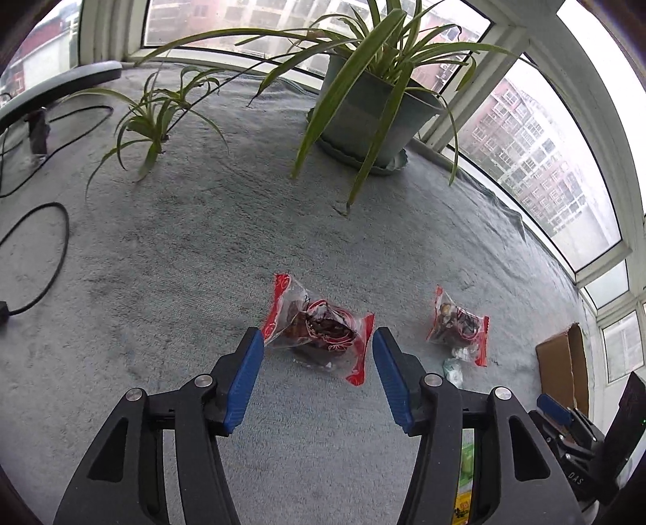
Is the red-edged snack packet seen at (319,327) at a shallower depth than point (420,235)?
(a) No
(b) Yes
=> b
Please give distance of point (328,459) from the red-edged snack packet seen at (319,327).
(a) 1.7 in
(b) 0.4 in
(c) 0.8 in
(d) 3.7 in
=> d
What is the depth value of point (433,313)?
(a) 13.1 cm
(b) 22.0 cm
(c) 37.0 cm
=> b
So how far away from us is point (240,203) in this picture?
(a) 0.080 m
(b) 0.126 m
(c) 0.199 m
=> c
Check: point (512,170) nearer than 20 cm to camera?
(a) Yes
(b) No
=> b
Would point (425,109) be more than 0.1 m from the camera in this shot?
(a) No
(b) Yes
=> b
